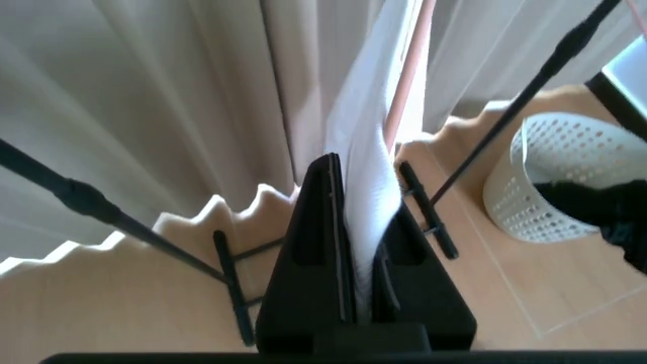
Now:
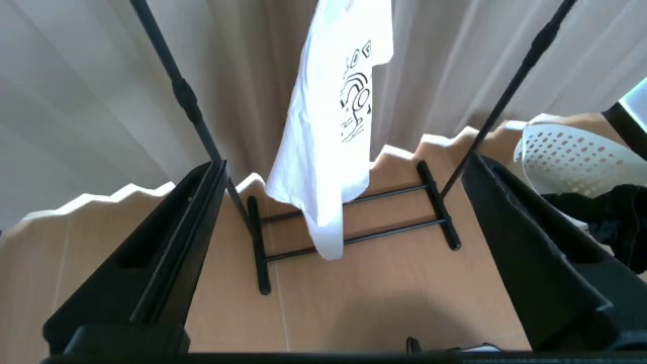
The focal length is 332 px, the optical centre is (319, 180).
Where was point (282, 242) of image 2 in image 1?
[261, 279]
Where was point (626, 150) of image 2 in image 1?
[626, 134]
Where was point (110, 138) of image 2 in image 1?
[18, 204]
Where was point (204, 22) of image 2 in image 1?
[107, 57]
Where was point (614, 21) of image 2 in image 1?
out of view
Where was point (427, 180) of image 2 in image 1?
[412, 183]
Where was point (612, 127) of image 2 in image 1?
[594, 98]
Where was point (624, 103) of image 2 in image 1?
[606, 71]
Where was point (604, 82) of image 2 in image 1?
[589, 53]
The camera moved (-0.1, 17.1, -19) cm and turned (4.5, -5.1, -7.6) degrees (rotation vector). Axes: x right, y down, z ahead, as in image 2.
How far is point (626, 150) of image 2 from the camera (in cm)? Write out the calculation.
In image 1: (626, 134)
Lens distortion: small
Corrected for the turn = (626, 134) rotated by (-4.5, 5.1, 7.6) degrees = (687, 204)
Disparity in x = 687 − 626 = 61 px
Pixels from centre = 687 − 319 = 368 px
Depth = (focal length × move right − pixels from centre × move ahead) / disparity = (332 × (-0.1) − 368 × (-19)) / 61 = (-33.2 − (-6992)) / 61 = 6958.8 / 61 = 114.1 cm
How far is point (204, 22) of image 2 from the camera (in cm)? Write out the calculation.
In image 1: (107, 57)
Lens distortion: small
Corrected for the turn = (107, 57) rotated by (-4.5, 5.1, 7.6) degrees = (166, 68)
Disparity in y = 68 − 22 = 46 px
Pixels from centre = 68 − 180 = -112 px
Depth = (focal length × move down − pixels from centre × move ahead) / disparity = (332 × 17.1 − (-112) × (-19)) / 46 = (5677.2 − 2128) / 46 = 3549.2 / 46 = 77.2 cm
